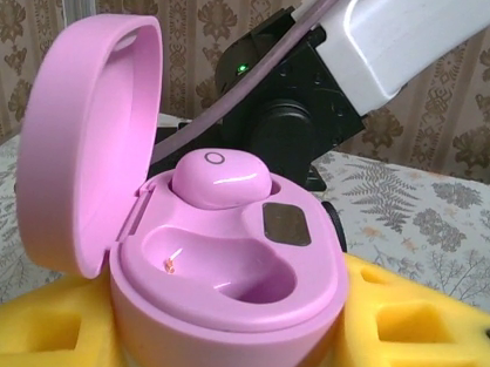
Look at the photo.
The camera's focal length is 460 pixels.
(1) Would a depth camera at this viewpoint give the lid at column 70, row 92 a greater depth reading than the seated earbud at column 211, row 179?
Solution: no
(2) Turn this photo 90° to the right: does the lid at column 70, row 92 end up above or below the seated earbud at column 211, row 179?
Solution: above
(3) If the seated earbud at column 211, row 179 is towed to the left on screen, is it being pulled toward the lid at column 70, row 92?
Solution: yes
